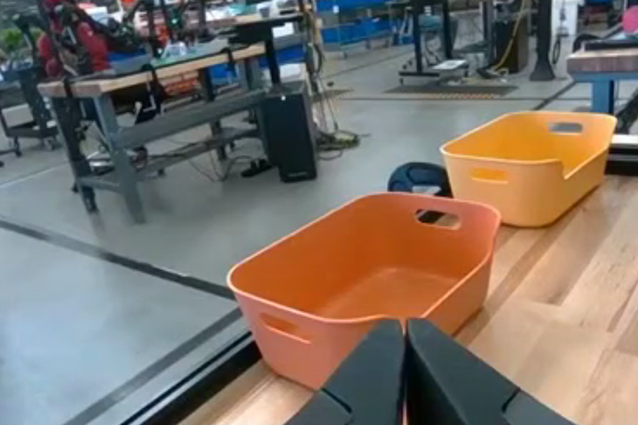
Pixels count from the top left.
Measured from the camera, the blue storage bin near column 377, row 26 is 5725mm away.
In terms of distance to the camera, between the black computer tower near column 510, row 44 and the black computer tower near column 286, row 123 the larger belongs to the black computer tower near column 510, row 44.
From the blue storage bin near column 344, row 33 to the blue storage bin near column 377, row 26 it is 347mm.
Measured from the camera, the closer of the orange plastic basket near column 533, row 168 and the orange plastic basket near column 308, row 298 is the orange plastic basket near column 308, row 298.
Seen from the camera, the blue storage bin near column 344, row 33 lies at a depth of 5697mm.
